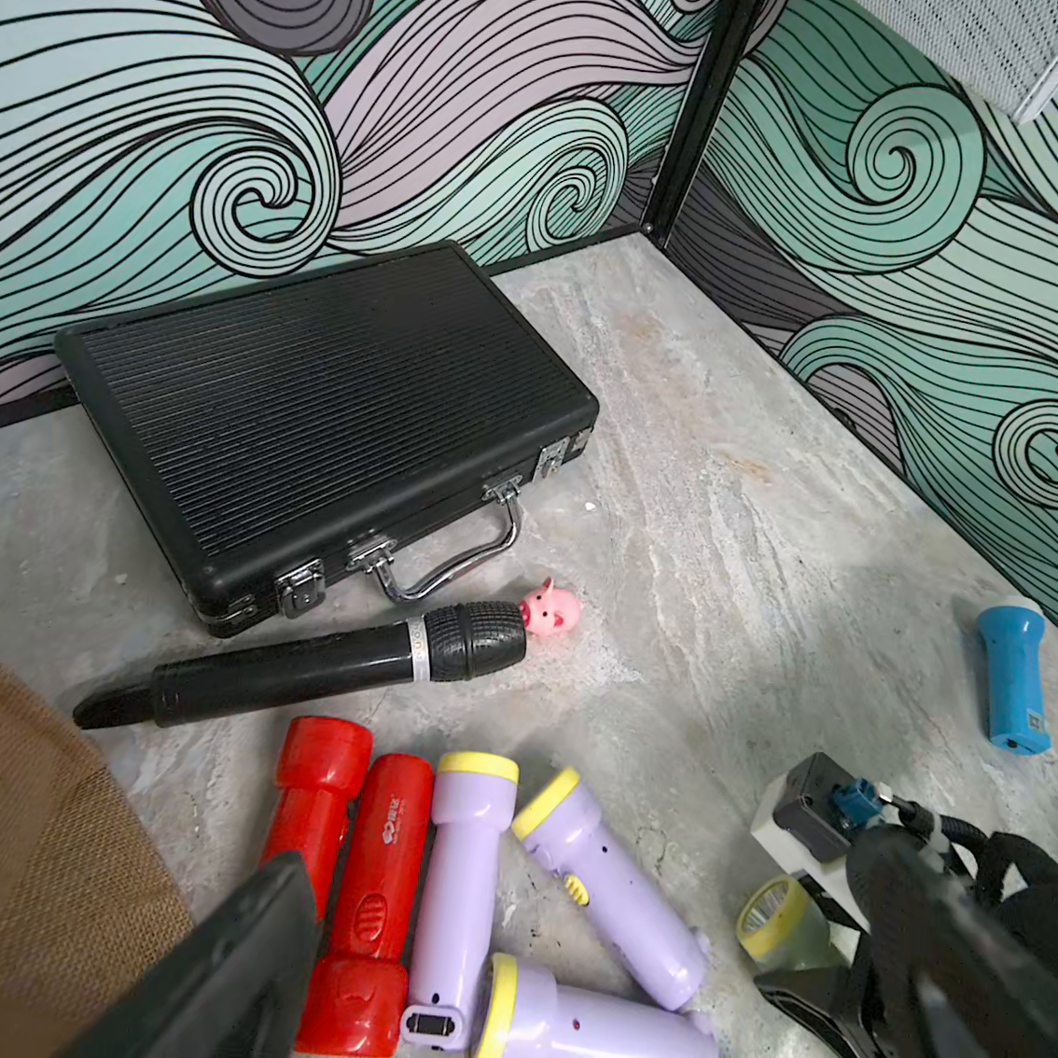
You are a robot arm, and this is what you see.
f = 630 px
How wide does the black ribbed case measure?
=> Roughly 20.4 cm
I'd like the real length of the black ribbed case, please.
=> Roughly 28.8 cm
dist the red flashlight located at 324,760 to the black ribbed case located at 312,414?
=> Roughly 19.8 cm
